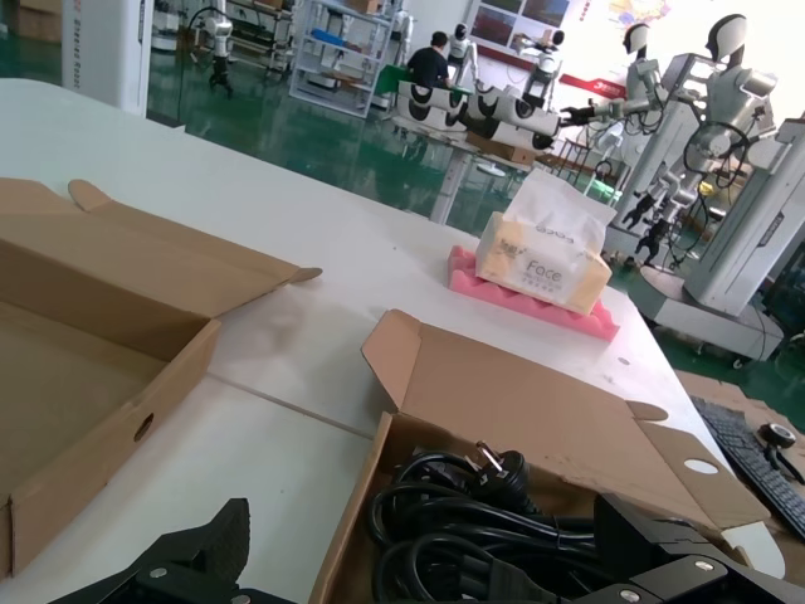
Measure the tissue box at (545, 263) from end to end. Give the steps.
True size: about 16.9 cm
Edge pixels: (481, 241), (605, 285)
Size in the image = sqrt((605 - 481)^2 + (285 - 241)^2) = 132 px
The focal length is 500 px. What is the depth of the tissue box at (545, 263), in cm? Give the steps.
Depth = focal length * true size / size in the image = 500 * 16.9 / 132 = 64.0 cm
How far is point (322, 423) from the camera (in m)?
0.391
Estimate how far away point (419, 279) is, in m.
0.656
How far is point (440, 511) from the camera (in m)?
0.280
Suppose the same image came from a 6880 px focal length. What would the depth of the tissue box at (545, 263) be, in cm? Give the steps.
Depth = focal length * true size / size in the image = 6880 * 16.9 / 132 = 880.8 cm
